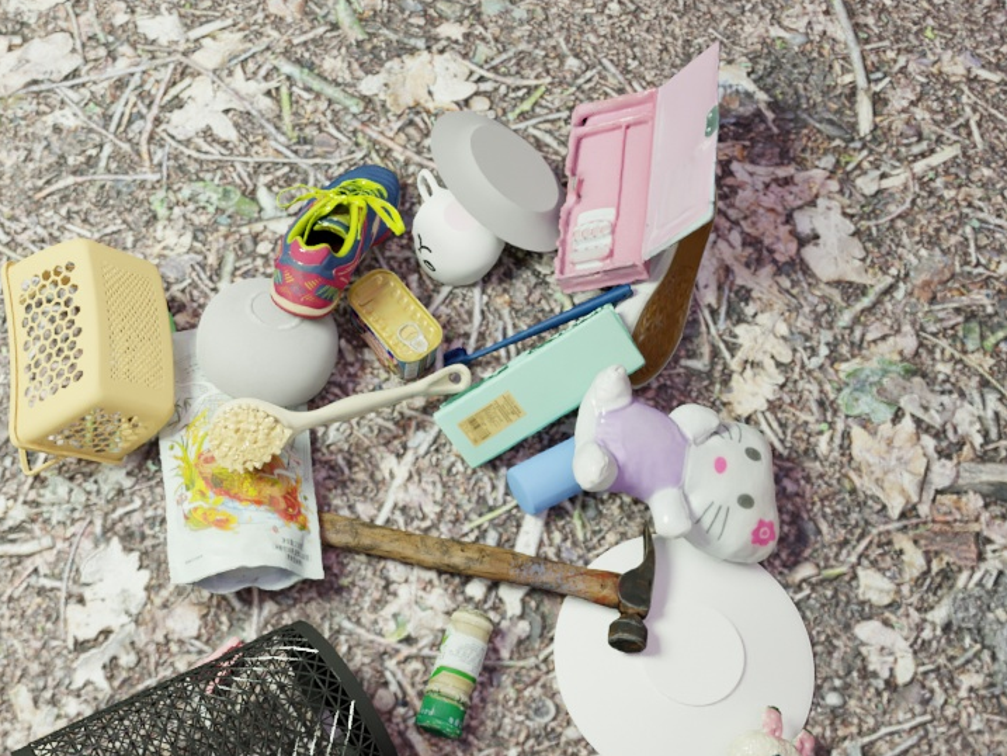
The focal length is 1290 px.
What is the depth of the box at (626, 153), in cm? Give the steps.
Opposite edges: (716, 45), (563, 289)
Physical size ≈ 27.4 cm
Size in pixels = √((716 − 563)² + (289 − 45)²) = 288 px
Distance from the camera = focal length × physical size ÷ size in pixels = 1290 × 27.4 ÷ 288 = 122.7 cm
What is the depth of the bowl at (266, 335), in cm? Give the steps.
Opposite edges: (195, 342), (338, 342)
Physical size ≈ 13.3 cm
Size in pixels = 338 − 195 = 143 px
Distance from the camera = focal length × physical size ÷ size in pixels = 1290 × 13.3 ÷ 143 = 120.0 cm
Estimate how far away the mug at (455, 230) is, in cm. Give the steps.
Opposite edges: (417, 176), (499, 257)
Physical size ≈ 11.3 cm
Size in pixels = √((499 − 417)² + (257 − 176)²) = 115 px
Distance from the camera = focal length × physical size ÷ size in pixels = 1290 × 11.3 ÷ 115 = 126.8 cm
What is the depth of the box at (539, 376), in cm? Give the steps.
Opposite edges: (449, 440), (629, 331)
Physical size ≈ 18.9 cm
Size in pixels = √((629 − 449)² + (440 − 331)²) = 210 px
Distance from the camera = focal length × physical size ÷ size in pixels = 1290 × 18.9 ÷ 210 = 116.1 cm
